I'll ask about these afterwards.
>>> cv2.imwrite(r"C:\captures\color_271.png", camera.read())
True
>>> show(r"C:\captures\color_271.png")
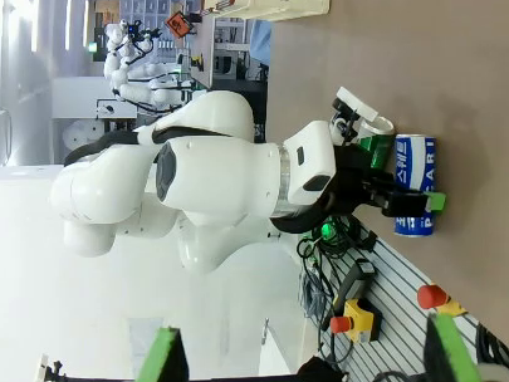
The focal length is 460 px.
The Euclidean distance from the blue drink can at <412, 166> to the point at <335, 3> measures 0.44 meters.
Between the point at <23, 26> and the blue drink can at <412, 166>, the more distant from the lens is the point at <23, 26>.
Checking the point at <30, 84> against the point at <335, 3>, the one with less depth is the point at <335, 3>.
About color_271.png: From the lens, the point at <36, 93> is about 4.84 meters away.
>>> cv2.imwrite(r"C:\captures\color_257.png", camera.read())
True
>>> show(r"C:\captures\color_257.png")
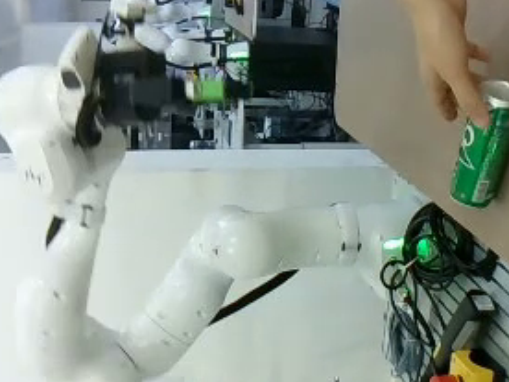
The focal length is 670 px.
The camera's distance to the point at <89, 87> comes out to 0.76 meters.
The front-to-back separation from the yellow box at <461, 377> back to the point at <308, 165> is 1.19 meters.
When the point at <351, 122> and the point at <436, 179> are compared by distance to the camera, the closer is the point at <436, 179>.
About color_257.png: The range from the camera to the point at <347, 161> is 2.16 meters.
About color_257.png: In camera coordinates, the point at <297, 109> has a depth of 3.56 meters.
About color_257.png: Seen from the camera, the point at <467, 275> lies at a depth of 1.01 meters.
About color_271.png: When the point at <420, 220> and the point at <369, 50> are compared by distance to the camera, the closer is the point at <420, 220>.
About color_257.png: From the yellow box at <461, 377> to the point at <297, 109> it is 2.74 meters.
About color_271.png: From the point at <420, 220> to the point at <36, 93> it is 5.23 meters.
